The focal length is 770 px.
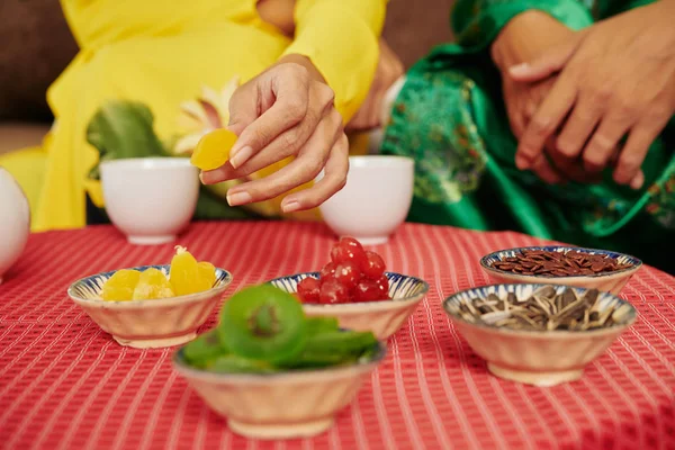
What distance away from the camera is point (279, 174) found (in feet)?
2.87

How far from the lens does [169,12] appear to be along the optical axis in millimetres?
1723

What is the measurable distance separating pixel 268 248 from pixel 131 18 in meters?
0.86

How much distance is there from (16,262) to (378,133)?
1081mm

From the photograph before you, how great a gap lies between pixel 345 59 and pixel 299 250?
399 mm

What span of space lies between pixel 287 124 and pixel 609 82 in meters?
0.66

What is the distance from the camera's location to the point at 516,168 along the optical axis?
5.18ft

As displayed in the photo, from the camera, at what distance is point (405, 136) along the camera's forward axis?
66.7 inches

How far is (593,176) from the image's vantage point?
148 centimetres

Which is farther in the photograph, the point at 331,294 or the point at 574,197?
the point at 574,197

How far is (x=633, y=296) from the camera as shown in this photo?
0.79 metres

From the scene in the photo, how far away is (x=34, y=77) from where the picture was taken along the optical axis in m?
2.37

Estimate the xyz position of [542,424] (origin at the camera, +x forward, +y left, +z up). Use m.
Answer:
(0.49, -0.13, -0.13)

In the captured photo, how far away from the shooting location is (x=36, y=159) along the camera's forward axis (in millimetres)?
1890

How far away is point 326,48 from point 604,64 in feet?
1.52

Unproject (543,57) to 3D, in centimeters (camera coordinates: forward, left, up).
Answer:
(134, -36, 29)

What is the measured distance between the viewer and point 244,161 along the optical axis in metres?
0.82

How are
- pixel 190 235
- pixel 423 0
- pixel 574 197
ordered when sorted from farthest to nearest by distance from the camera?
1. pixel 423 0
2. pixel 574 197
3. pixel 190 235

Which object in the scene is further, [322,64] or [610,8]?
[610,8]

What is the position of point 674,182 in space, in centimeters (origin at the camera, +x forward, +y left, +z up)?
(140, -61, 8)

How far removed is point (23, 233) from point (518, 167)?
3.00 ft

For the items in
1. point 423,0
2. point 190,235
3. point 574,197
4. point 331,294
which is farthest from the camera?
point 423,0

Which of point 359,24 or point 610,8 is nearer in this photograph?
point 359,24
